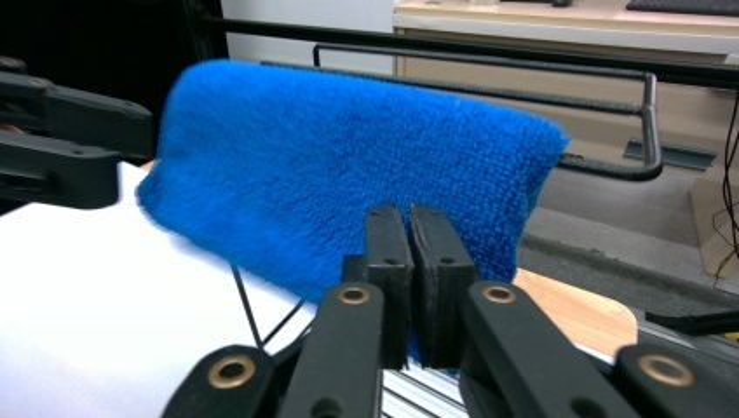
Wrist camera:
**The point at (537, 229) vs the point at (297, 270): is the first one farther from the camera? (yes/no)**
Yes

**The point at (732, 166) vs the point at (53, 93): is the first one farther from the camera? (yes/no)**
Yes

**The point at (136, 326) vs the point at (535, 138): is the first one farther from the camera? (yes/no)**
Yes

